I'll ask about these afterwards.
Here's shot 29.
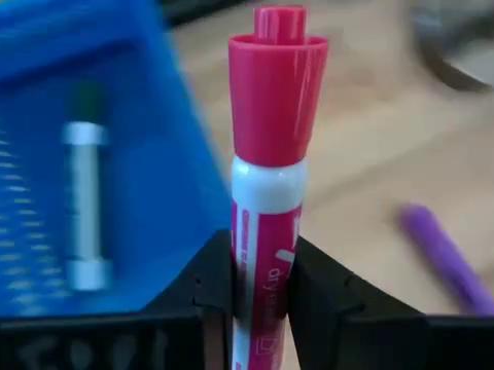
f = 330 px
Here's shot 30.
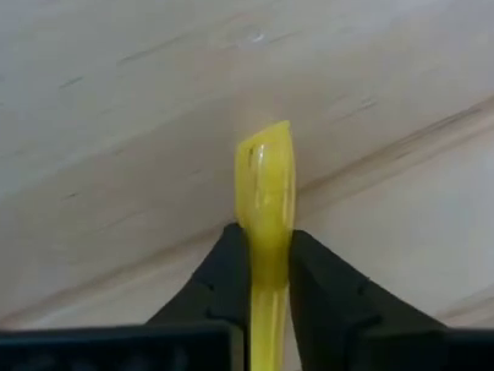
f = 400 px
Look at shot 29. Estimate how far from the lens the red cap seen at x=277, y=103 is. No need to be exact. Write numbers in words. fifty-four millimetres
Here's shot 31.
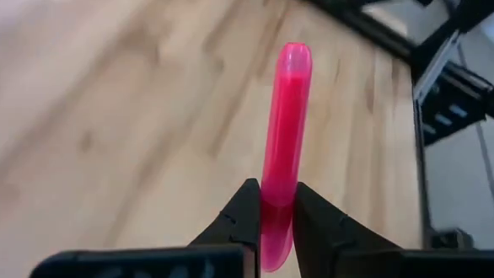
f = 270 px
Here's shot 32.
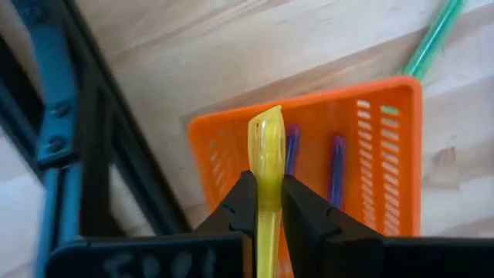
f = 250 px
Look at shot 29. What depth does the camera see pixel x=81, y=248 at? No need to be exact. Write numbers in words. one hundred seventy-eight millimetres
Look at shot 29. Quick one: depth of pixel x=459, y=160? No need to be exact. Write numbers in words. two hundred thirty-six millimetres
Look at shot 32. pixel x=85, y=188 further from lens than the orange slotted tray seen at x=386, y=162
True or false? false
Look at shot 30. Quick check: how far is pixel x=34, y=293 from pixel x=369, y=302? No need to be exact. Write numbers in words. eighty millimetres
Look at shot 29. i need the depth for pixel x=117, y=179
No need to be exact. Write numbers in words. one hundred ninety-six millimetres
